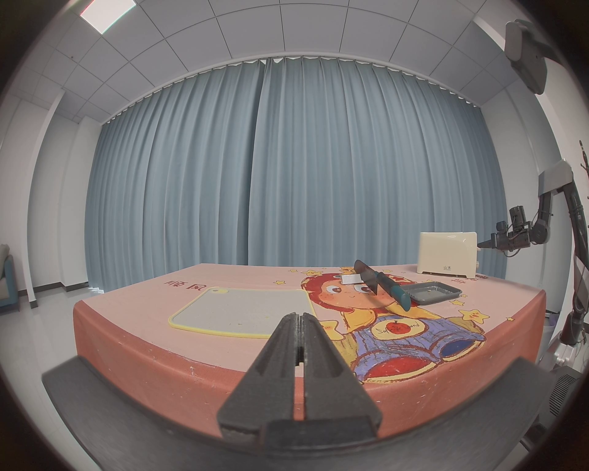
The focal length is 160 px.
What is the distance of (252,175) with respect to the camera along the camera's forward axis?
1161mm

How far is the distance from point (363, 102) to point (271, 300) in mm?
1754

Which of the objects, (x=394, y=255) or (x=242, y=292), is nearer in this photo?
(x=242, y=292)

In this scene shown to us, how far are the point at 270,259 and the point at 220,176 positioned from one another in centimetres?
78.7

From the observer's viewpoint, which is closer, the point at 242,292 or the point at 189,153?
the point at 242,292

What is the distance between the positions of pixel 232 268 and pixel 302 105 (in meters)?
1.42

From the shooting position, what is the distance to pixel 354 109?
45.55 inches

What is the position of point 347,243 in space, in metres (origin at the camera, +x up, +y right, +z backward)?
(-0.061, 0.407, -1.167)

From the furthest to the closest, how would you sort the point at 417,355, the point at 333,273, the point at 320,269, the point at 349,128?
the point at 349,128 > the point at 320,269 > the point at 333,273 > the point at 417,355

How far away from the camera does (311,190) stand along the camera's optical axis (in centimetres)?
117.8

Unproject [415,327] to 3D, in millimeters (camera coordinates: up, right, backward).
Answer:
(-149, 196, -192)

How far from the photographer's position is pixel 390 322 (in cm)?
22.3

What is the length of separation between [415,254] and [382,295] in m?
1.15

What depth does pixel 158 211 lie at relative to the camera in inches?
49.10

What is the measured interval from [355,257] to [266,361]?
1209 millimetres

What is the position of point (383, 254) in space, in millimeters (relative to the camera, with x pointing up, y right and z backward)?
(-151, 711, -1150)

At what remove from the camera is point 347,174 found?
3.842 feet

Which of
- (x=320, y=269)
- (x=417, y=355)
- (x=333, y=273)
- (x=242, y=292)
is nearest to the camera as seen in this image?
(x=417, y=355)

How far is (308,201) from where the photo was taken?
1178 millimetres

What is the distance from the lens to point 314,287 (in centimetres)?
42.4

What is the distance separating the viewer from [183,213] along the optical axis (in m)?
1.24

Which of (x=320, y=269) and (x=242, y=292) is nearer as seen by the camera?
(x=242, y=292)

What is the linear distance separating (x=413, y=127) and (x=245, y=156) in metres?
1.59
